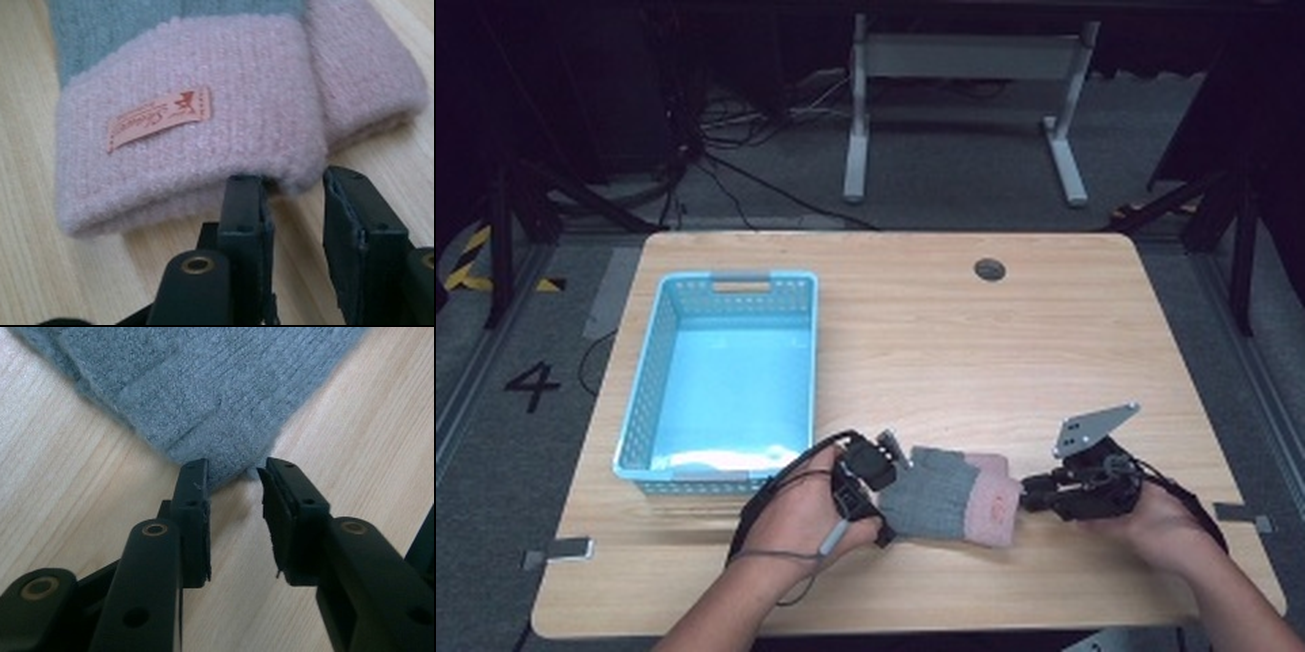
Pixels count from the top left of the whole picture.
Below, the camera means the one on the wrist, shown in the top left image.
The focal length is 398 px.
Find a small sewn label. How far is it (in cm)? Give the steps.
Location: (157, 119)
Edges: (108, 134), (208, 99)
Apparent size = √((208 − 108)² + (134 − 99)²) = 106 px
True size ≈ 3.3 cm
Distance from the camera = focal length × true size / apparent size = 398 × 3.3 / 106 = 12.4 cm
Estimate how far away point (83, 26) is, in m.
0.149
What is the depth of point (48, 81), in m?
0.157
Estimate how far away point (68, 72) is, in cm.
14.5
